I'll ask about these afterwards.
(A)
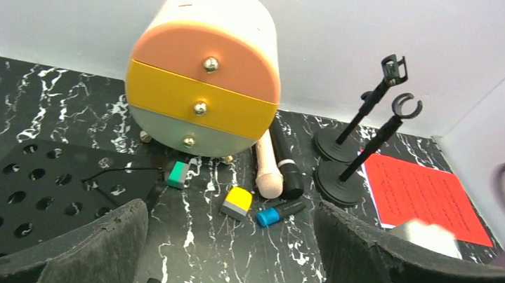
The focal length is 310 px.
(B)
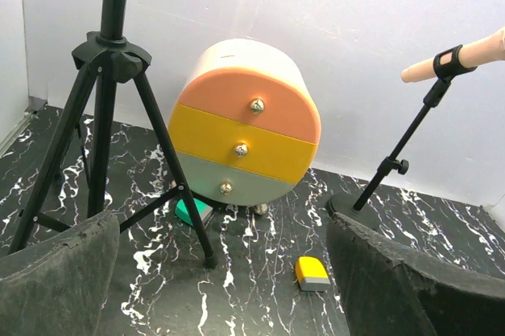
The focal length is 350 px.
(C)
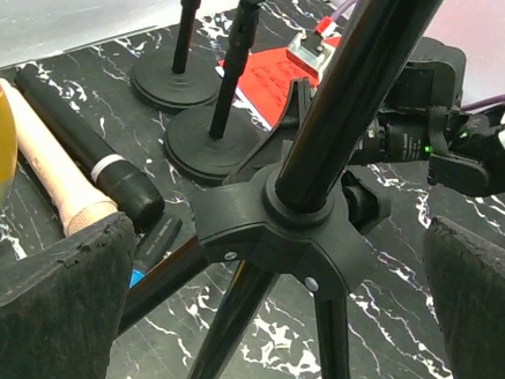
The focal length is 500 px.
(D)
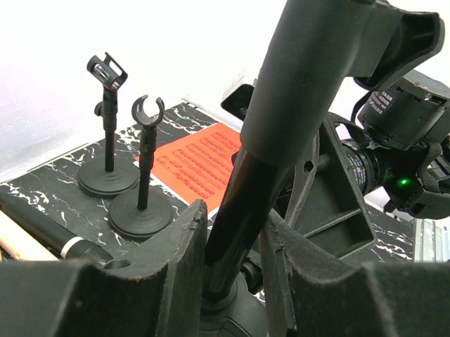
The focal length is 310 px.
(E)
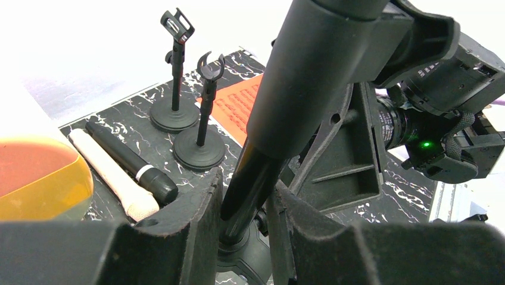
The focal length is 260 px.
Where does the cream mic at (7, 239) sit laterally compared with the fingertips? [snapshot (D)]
318 millimetres left
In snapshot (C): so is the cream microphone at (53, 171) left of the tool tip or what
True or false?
true
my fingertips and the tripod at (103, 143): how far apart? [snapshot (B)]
257 millimetres
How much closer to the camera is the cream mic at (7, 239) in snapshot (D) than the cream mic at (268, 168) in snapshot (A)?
140 millimetres
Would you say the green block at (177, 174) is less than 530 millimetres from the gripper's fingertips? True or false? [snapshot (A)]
true
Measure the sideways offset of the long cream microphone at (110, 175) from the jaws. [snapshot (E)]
233 millimetres left
